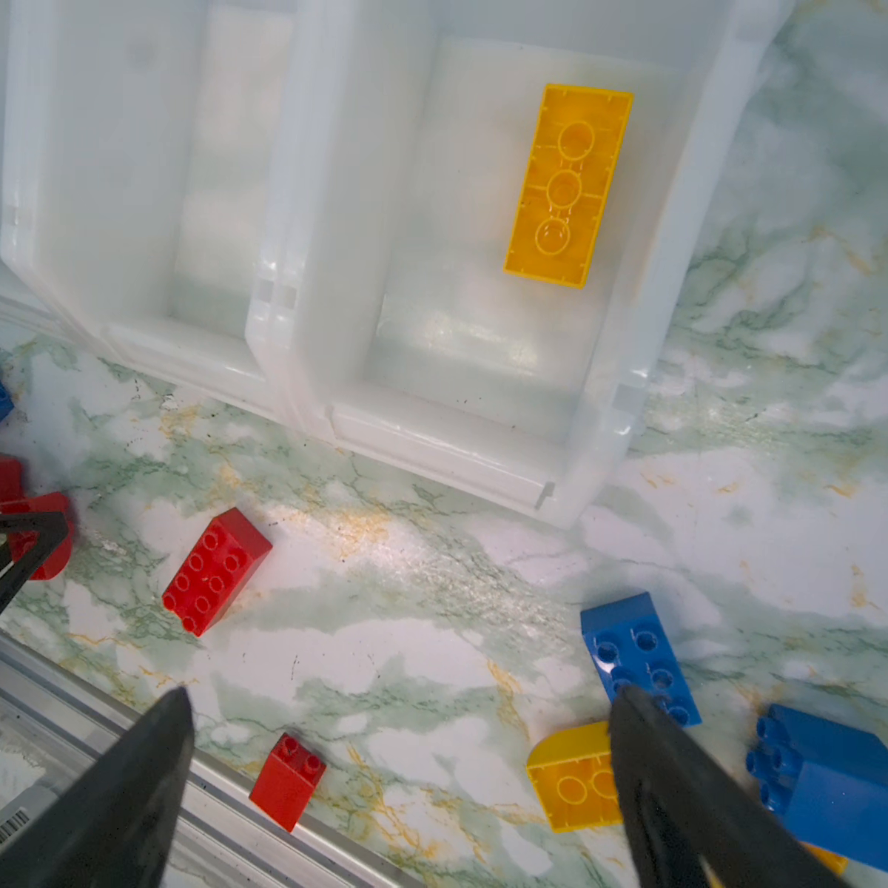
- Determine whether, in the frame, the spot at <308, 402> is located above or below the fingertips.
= above
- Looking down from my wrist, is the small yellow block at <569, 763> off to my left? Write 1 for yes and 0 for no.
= 0
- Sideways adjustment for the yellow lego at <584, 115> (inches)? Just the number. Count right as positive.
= 2.7
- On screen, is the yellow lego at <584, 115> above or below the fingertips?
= above
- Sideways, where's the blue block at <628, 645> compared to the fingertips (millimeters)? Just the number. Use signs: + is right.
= 98
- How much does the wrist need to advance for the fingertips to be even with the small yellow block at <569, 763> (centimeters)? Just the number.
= 7.5
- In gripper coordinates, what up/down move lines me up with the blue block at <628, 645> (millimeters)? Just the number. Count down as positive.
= 82
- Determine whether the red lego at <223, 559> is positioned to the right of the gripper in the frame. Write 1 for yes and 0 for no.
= 0
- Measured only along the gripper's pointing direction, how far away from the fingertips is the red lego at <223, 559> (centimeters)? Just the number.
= 14.7
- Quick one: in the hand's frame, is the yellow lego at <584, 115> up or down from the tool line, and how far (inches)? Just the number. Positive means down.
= -4.0
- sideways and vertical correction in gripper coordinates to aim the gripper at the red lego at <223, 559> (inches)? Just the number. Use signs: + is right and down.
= (-3.6, 3.5)
